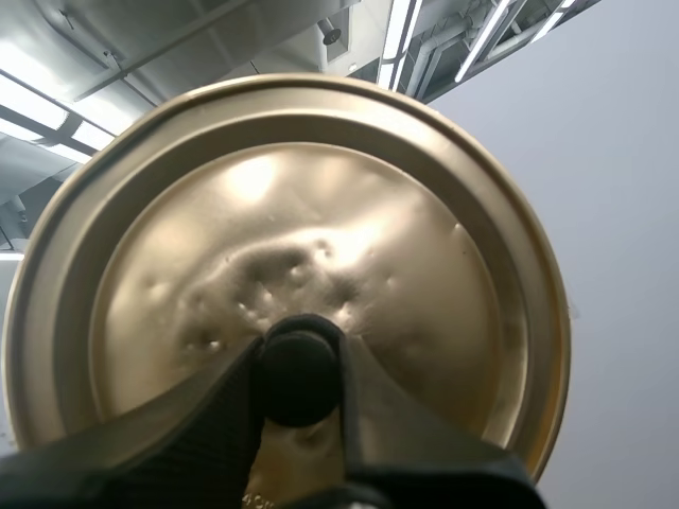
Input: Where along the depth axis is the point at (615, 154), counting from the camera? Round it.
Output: That's 0.5 metres.
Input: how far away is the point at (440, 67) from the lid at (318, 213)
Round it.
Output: I get 4.1 metres.
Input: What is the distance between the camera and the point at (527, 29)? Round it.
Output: The point at (527, 29) sits about 3.4 metres away.
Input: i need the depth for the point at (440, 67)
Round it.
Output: About 3.8 metres from the camera.
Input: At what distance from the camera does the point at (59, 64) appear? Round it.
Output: Depth: 2.3 metres.
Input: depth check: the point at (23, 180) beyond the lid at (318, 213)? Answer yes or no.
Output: Yes
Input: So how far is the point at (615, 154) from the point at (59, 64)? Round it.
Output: They're about 2.8 metres apart.
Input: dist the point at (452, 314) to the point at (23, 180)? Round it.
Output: About 3.6 metres, straight-line.
